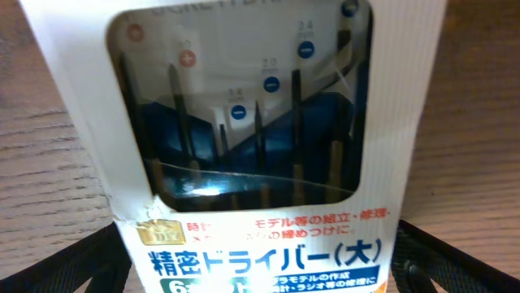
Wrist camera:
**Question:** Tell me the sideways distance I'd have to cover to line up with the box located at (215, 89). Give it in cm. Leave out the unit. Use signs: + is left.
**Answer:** 1.0

